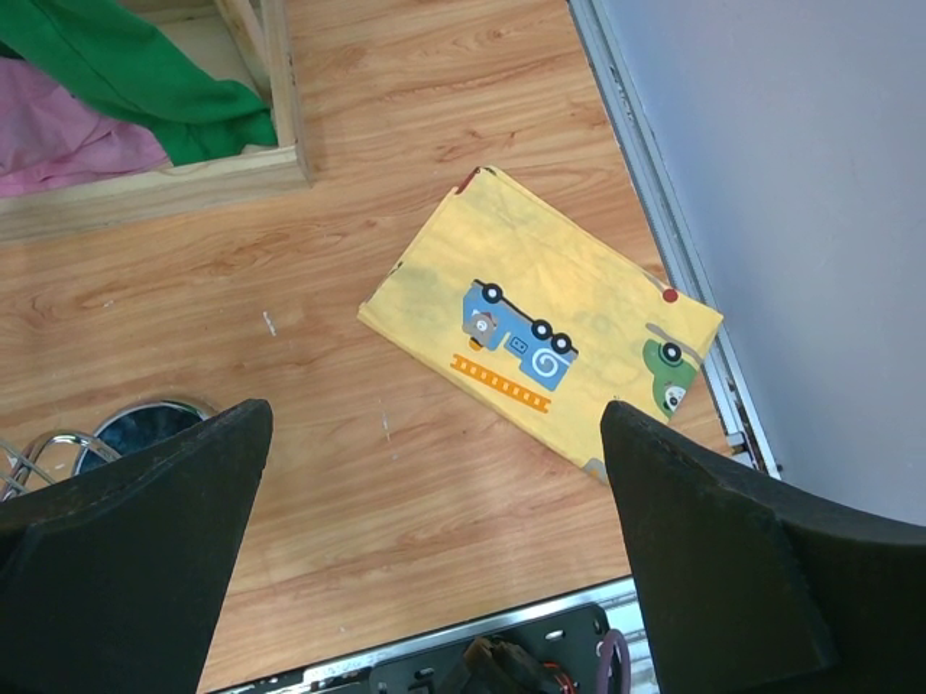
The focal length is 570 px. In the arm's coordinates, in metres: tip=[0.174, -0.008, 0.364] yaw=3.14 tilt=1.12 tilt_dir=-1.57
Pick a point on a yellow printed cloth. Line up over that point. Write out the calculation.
Yellow printed cloth: at (544, 341)
Where the gripper would land: (451, 466)
Gap right in the image ≈ 0.084 m
Gap up in the image ≈ 0.108 m
Image right, in the arm's axes = (cos(yaw), sin(yaw)) = (cos(3.14), sin(3.14)) = (-1.000, 0.002)
Image up, in the arm's axes = (-sin(yaw), cos(yaw)) = (-0.002, -1.000)
Move = gap right * image right + gap up * image up = 0.084 * (-1.000, 0.002) + 0.108 * (-0.002, -1.000) = (-0.084, -0.108) m
Target = tip + move = (0.174, -0.008) + (-0.084, -0.108) = (0.090, -0.116) m
Length of the move = sqrt((-0.084)^2 + (-0.108)^2) = 0.137 m
Lined up before moving (within 0.02 m)? 0.137 >= 0.02, so no
